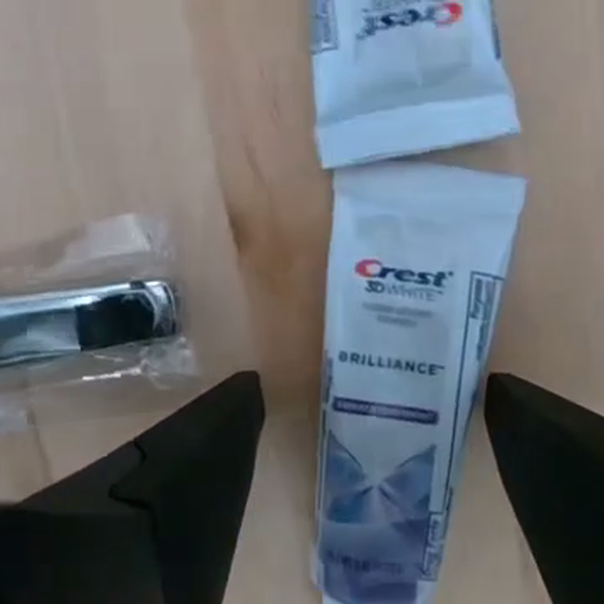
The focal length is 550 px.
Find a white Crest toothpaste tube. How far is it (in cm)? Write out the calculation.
Position in the image: (425, 217)
Endpoints: (325, 379), (475, 390)
Size in pixels = √((475 - 325)² + (390 - 379)²) = 150 px
Real size ≈ 2.8 cm
Distance = focal length × real size / size in pixels = 550 × 2.8 / 150 = 10.3 cm
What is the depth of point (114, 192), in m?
0.10
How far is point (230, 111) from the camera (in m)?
0.10
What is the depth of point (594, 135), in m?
0.10
